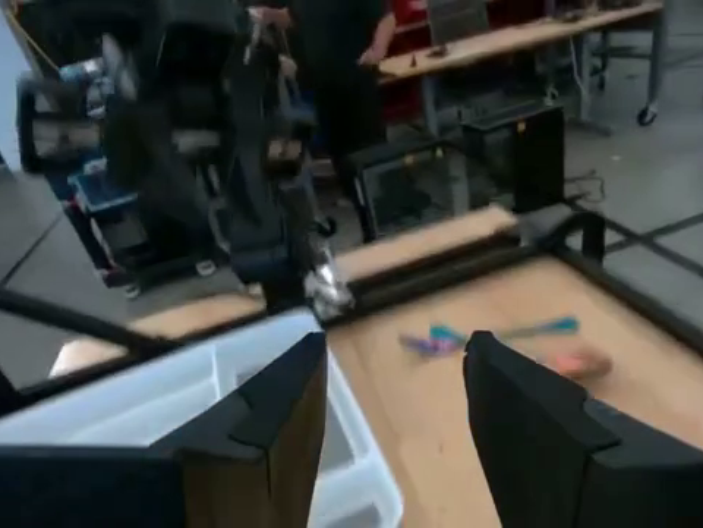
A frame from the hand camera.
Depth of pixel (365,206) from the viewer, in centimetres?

221.8

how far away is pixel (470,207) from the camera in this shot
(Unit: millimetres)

2505

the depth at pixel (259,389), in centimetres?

7.4

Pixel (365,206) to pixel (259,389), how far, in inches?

85.2

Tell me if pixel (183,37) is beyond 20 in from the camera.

No.

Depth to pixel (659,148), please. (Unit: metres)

2.735

